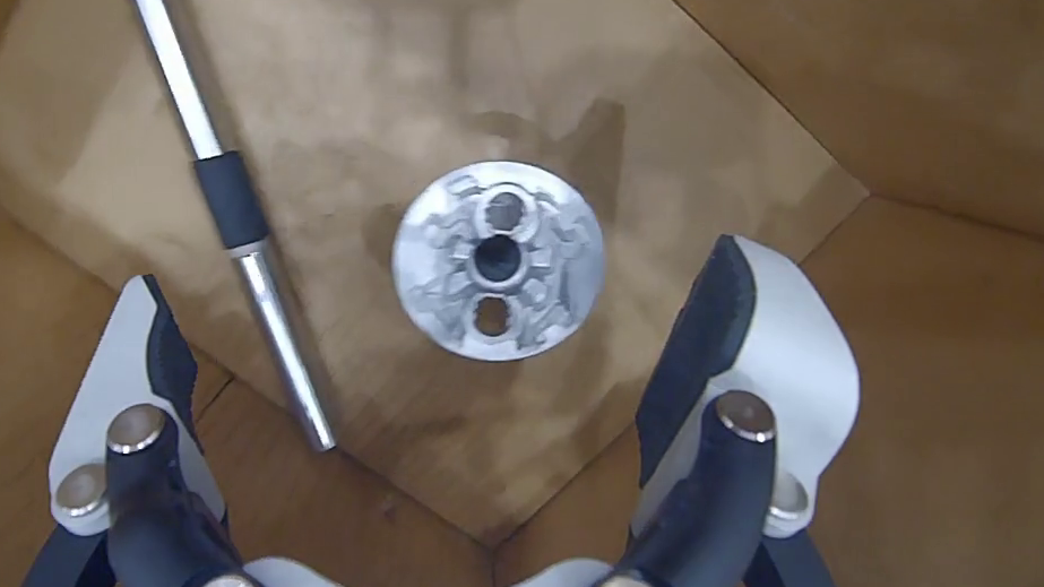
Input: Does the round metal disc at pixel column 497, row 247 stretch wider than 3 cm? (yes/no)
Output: Yes.
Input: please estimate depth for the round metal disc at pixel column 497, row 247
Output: ~16.1 cm.
